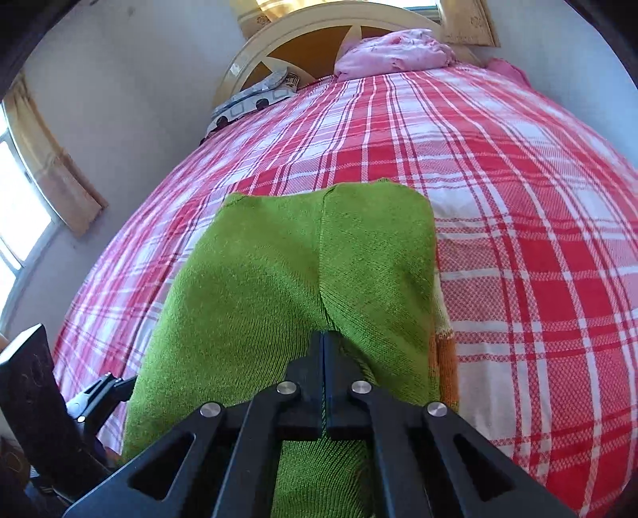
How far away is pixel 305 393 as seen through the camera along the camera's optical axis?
0.07 m

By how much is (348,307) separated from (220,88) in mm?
1855

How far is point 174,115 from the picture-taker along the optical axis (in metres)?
1.42

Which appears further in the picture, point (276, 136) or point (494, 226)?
point (276, 136)

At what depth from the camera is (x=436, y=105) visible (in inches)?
12.77

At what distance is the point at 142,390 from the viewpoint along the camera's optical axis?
108 mm

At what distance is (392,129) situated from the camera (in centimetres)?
29.7

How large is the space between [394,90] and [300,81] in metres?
1.02

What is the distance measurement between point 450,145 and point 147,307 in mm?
416

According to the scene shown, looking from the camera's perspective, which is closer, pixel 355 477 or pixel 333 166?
pixel 355 477

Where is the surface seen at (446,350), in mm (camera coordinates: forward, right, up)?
(108, 64, -39)

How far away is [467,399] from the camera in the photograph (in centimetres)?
9.1

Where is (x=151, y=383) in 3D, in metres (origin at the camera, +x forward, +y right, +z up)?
(0.111, -0.102, -0.067)

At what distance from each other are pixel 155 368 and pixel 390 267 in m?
0.15

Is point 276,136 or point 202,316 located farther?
point 276,136

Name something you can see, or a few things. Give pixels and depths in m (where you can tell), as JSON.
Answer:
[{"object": "green garment", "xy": [278, 279], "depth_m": 0.139}, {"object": "bedspread", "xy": [538, 238]}]

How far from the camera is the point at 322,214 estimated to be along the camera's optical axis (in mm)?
159

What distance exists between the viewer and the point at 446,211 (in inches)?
6.71
